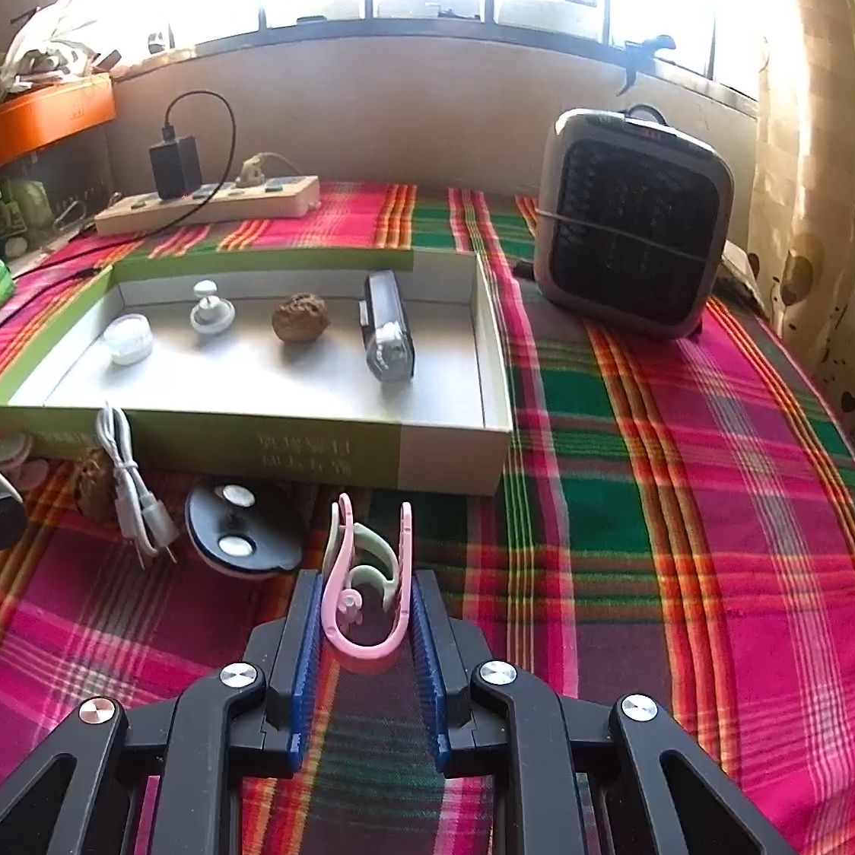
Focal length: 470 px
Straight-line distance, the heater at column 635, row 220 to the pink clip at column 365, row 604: 24 centimetres.
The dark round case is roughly 4 centimetres across.
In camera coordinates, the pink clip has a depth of 11 centimetres.
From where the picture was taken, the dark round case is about 15 centimetres away.
